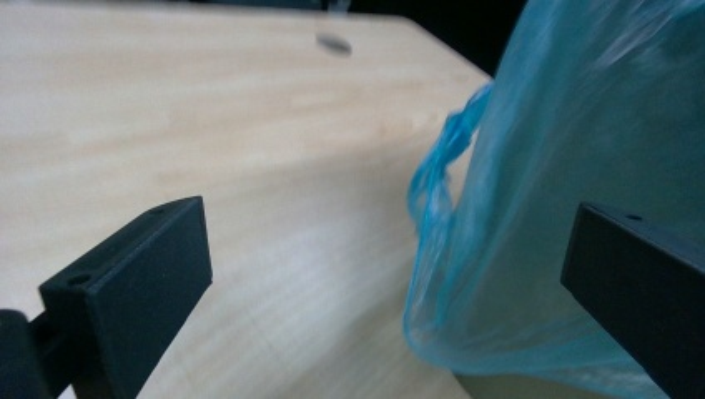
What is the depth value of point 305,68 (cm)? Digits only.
39.7
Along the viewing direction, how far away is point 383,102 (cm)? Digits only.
40.3
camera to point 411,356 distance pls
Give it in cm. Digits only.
20.1
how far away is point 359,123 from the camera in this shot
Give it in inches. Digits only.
14.0
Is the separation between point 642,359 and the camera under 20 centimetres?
Yes.
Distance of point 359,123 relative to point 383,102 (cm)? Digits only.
6.5
